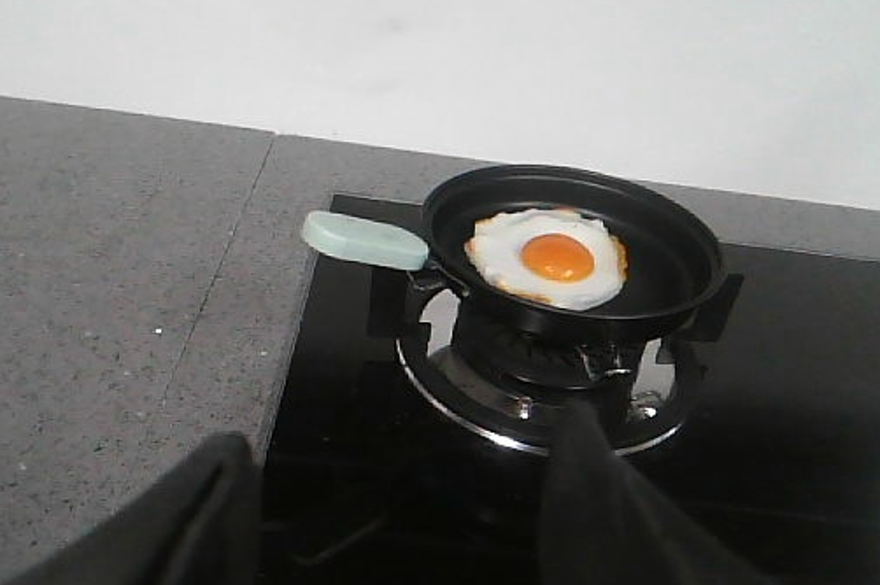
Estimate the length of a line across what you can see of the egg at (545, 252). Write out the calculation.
True span ~ 8.5 cm
Edges: (476, 232), (624, 276)
Span in the image = sqrt((624 - 476)**2 + (276 - 232)**2) = 154 px
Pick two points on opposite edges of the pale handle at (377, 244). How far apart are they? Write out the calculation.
True span ~ 6.3 cm
Edges: (301, 228), (428, 255)
Span in the image = sqrt((428 - 301)**2 + (255 - 228)**2) = 130 px
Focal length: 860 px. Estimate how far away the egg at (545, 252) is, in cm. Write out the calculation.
Distance from the camera = focal length * true span / span in the image = 860 * 8.5 / 154 = 47.5 cm
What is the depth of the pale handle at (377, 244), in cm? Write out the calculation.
Distance from the camera = focal length * true span / span in the image = 860 * 6.3 / 130 = 41.7 cm
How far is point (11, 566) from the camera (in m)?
0.36
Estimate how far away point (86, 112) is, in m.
0.72
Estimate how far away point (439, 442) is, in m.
0.45
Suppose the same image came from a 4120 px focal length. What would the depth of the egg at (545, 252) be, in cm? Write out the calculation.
Distance from the camera = focal length * true span / span in the image = 4120 * 8.5 / 154 = 227.4 cm
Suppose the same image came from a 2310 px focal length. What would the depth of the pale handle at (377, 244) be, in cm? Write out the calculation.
Distance from the camera = focal length * true span / span in the image = 2310 * 6.3 / 130 = 111.9 cm
